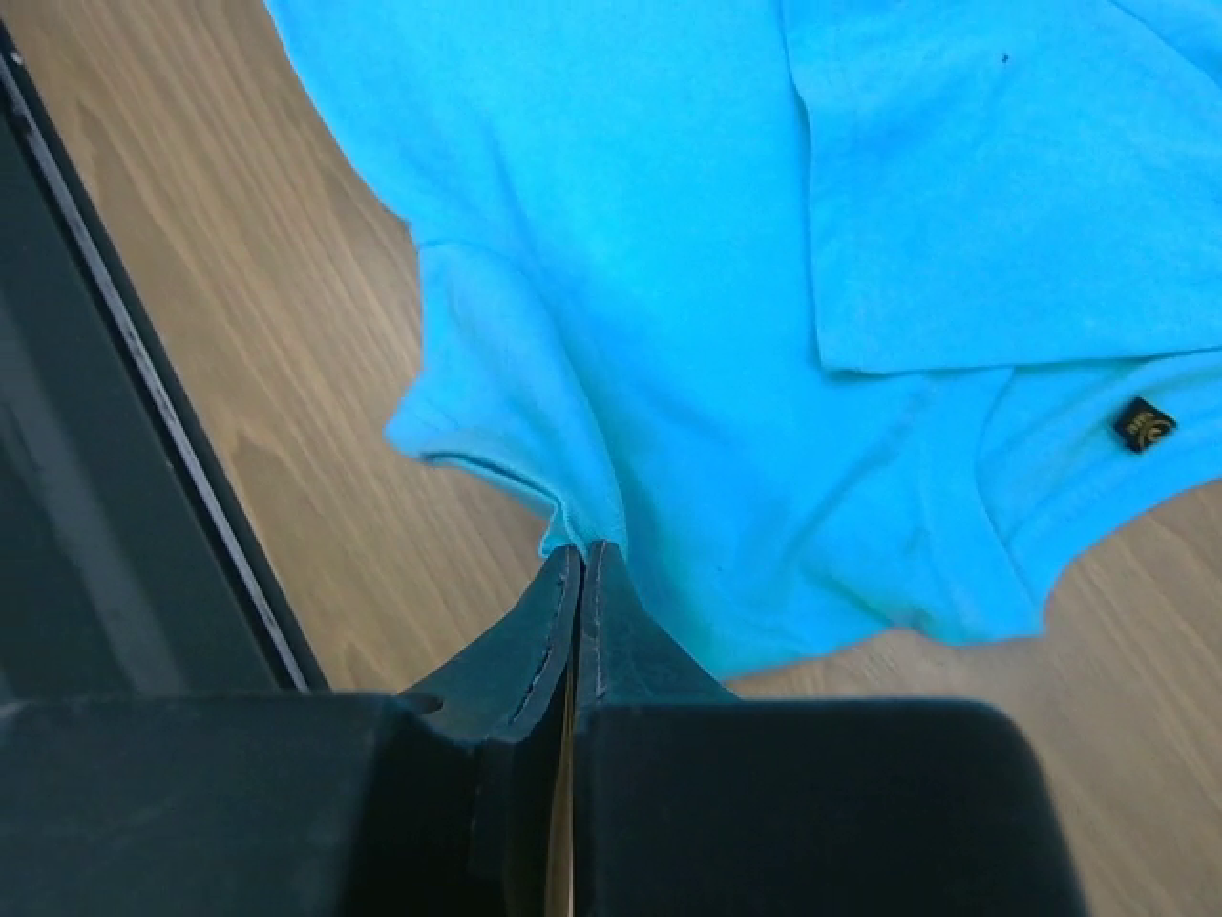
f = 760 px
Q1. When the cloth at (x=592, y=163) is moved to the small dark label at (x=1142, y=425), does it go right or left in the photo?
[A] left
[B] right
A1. [B] right

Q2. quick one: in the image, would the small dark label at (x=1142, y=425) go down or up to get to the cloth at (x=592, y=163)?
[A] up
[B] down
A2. [A] up

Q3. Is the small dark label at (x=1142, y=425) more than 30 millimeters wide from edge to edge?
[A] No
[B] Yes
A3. [A] No

